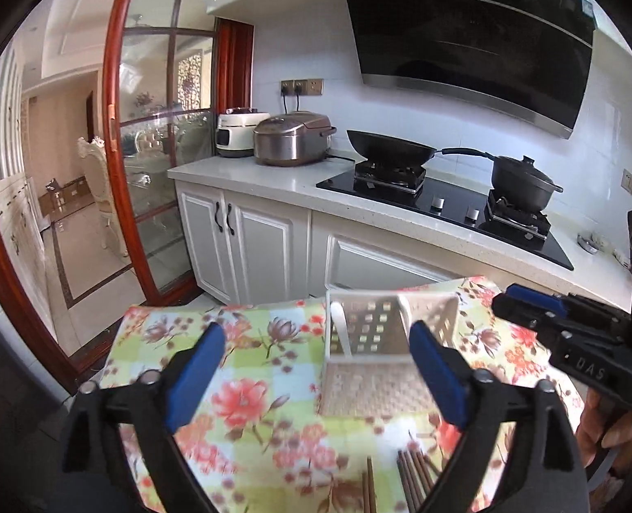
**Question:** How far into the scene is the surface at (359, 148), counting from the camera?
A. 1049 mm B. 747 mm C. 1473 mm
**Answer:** B. 747 mm

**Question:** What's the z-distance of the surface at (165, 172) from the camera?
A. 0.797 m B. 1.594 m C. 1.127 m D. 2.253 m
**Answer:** C. 1.127 m

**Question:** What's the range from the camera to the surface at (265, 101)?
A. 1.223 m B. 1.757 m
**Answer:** A. 1.223 m

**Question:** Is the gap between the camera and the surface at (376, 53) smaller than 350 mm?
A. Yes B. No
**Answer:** B. No

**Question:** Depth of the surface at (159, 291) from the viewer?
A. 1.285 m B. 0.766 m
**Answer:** A. 1.285 m

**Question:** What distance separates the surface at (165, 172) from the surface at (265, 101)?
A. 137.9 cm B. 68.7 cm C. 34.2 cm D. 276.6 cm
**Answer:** B. 68.7 cm

